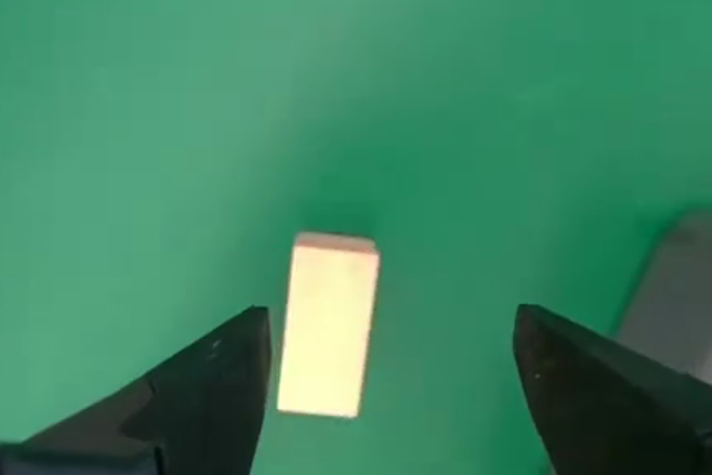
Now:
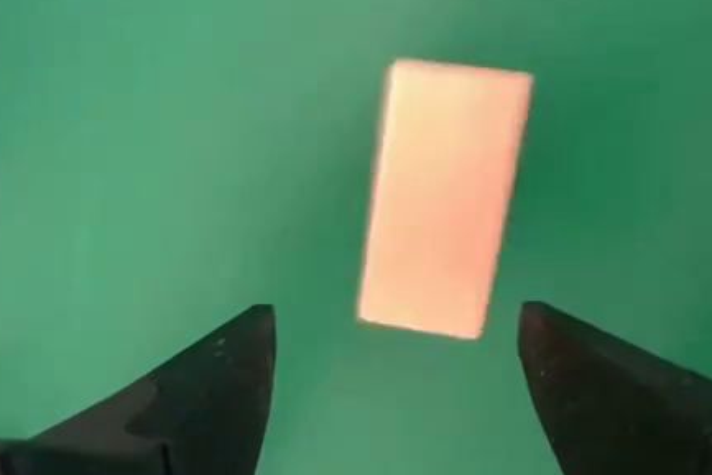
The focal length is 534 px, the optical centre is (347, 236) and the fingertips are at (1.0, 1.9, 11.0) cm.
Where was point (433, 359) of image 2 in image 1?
[326, 438]
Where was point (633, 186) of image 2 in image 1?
[452, 311]
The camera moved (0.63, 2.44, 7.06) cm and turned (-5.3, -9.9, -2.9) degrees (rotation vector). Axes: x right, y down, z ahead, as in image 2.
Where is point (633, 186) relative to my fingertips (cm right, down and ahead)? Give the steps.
Same point in image 1: (452, 311)
Lens distortion: small
Corrected for the turn = (452, 311) rotated by (5.3, 9.9, 2.9) degrees = (548, 271)
Disparity in x = 548 - 633 = -85 px
Pixels from centre = 548 - 347 = 201 px
Depth = (focal length * move right - pixels from centre * move ahead) / disparity = (534 * 0.63 - 201 * 7.06) / (-85) = (336.42 - 1419.06) / (-85) = -1082.64 / (-85) = 12.7 cm
Right of the camera = (x - centre x) * depth / focal length = (633 - 347) * 12.7 / 534 = 6.8 cm
Down from the camera = (y - centre y) * depth / focal length = (186 - 236) * 12.7 / 534 = -1.2 cm
From the fingertips = (right, down, depth) - fingertips = (6.8, -1.2, 12.7) - (1.0, 1.9, 11.0) = (5.8, -3.1, 1.7) cm
Would closing now pinch that exact spot? no
